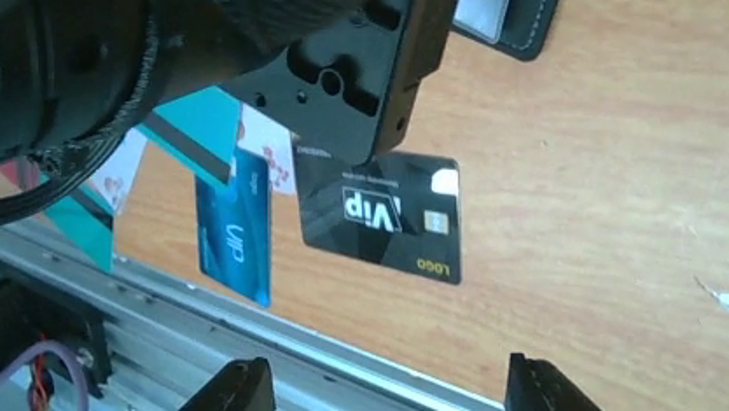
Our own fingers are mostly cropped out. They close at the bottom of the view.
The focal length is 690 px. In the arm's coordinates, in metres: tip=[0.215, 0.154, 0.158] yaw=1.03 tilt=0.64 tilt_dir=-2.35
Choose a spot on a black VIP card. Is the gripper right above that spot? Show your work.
Black VIP card: pixel (387, 212)
Going straight down, the gripper lands at: (678, 139)
Gap right in the picture: about -0.112 m
Gap up in the picture: about -0.051 m
Picture right, in the arm's axes = (cos(yaw), sin(yaw)) = (cos(1.03), sin(1.03)) = (0.515, 0.857)
Picture up, in the arm's axes = (-sin(yaw), cos(yaw)) = (-0.857, 0.515)
Move = gap right * picture right + gap up * picture up = -0.112 * (0.515, 0.857) + (-0.051) * (-0.857, 0.515) = (-0.014, -0.122) m
New position = tip + move = (0.215, 0.154) + (-0.014, -0.122) = (0.201, 0.032) m
Distance to move = sqrt((-0.014)^2 + (-0.122)^2) = 0.123 m
Lined up (within 0.02 m)? 0.123 >= 0.02, so no
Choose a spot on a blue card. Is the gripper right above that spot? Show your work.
Blue card: pixel (233, 212)
Going straight down, the gripper lands at: (678, 139)
Gap right in the picture: about -0.207 m
Gap up in the picture: about -0.074 m
Picture right, in the arm's axes = (cos(yaw), sin(yaw)) = (cos(1.03), sin(1.03)) = (0.515, 0.857)
Picture up, in the arm's axes = (-sin(yaw), cos(yaw)) = (-0.857, 0.515)
Move = gap right * picture right + gap up * picture up = -0.207 * (0.515, 0.857) + (-0.074) * (-0.857, 0.515) = (-0.043, -0.216) m
New position = tip + move = (0.215, 0.154) + (-0.043, -0.216) = (0.172, -0.062) m
Distance to move = sqrt((-0.043)^2 + (-0.216)^2) = 0.220 m
Lined up (within 0.02 m)? 0.220 >= 0.02, so no
